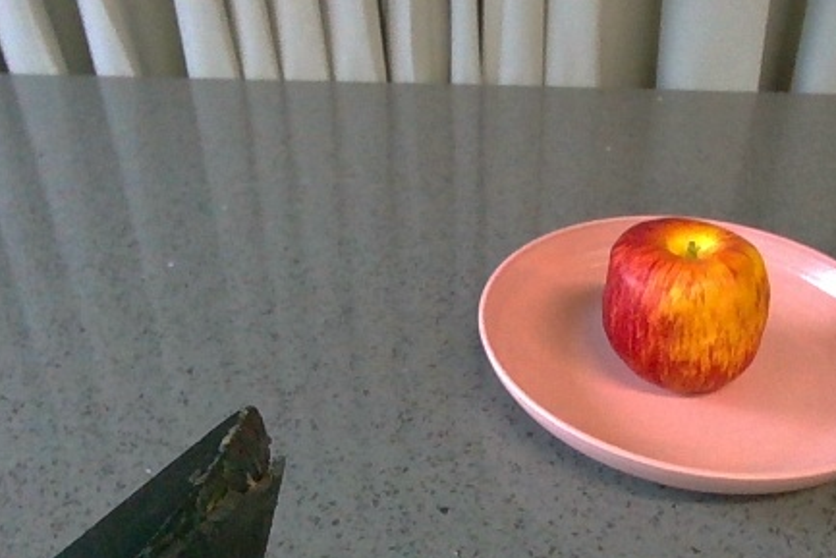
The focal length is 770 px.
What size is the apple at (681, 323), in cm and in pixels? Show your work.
Actual span: about 7.4 cm
Edge pixels: (670, 389), (700, 220)
Span in pixels = sqrt((700 - 670)^2 + (389 - 220)^2) = 172 px
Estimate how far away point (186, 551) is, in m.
0.08
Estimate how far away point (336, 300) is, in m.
0.40
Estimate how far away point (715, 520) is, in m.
0.28
